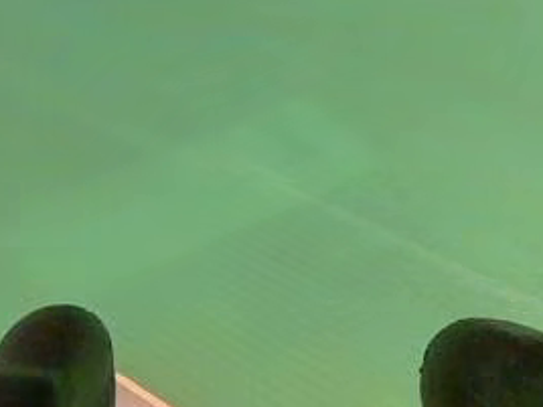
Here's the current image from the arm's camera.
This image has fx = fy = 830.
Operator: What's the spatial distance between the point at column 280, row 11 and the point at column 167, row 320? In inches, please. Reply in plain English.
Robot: The point at column 167, row 320 lies at a distance from the point at column 280, row 11 of about 4.8 in.
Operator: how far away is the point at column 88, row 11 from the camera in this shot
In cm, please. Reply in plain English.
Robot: The point at column 88, row 11 has a depth from the camera of 28.1 cm.
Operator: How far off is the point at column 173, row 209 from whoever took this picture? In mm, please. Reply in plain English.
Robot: The point at column 173, row 209 sits 212 mm from the camera.
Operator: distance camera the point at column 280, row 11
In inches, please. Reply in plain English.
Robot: From where the picture was taken, the point at column 280, row 11 is about 10.6 in away.
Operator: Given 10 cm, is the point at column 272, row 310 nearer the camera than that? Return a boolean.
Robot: False
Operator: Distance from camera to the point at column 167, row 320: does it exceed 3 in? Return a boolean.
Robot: True
